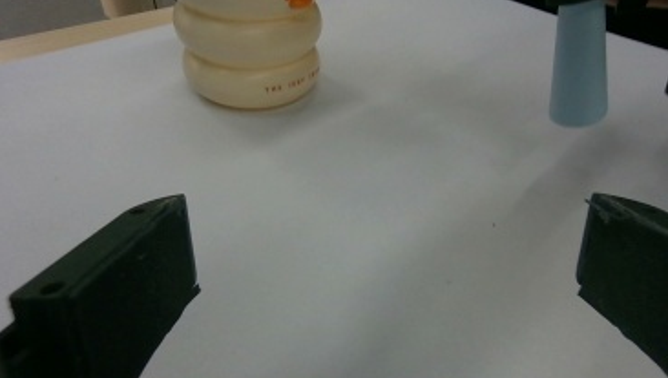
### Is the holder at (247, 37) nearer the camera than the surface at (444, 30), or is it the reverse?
holder at (247, 37)

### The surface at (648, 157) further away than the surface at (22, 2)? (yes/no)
no

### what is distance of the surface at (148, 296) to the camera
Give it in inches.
2.9

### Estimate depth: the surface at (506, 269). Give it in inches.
7.9

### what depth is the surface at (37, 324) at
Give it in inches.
2.2

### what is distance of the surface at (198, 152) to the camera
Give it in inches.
9.9

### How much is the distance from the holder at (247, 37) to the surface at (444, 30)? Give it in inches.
10.7

